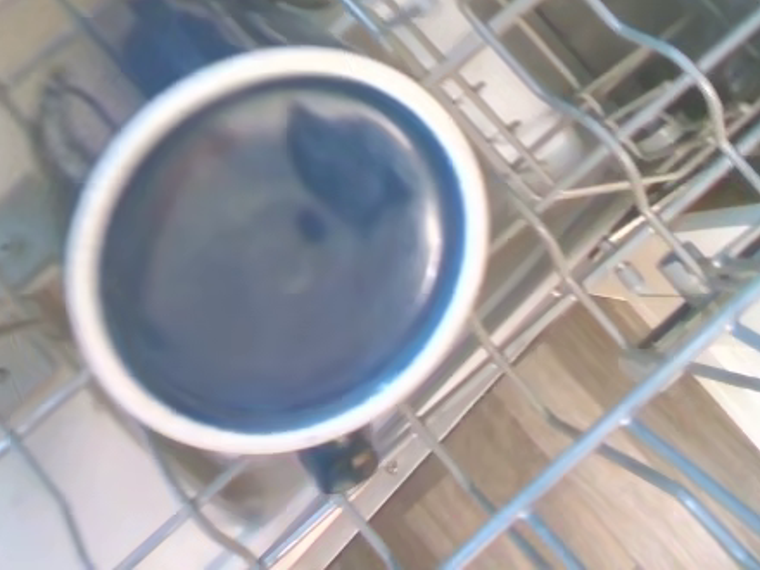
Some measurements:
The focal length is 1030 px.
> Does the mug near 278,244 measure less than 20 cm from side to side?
Yep
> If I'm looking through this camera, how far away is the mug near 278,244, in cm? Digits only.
20.4
